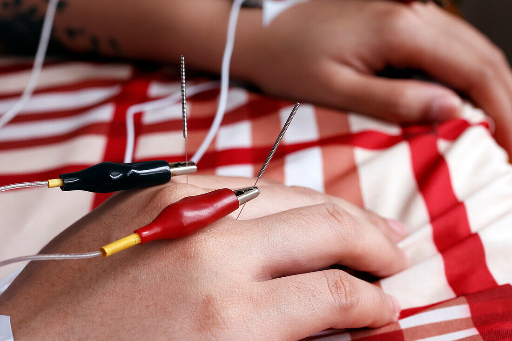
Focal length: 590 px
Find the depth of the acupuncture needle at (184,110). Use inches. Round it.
8 inches.
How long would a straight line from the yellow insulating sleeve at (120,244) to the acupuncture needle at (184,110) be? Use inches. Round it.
Around 2 inches.
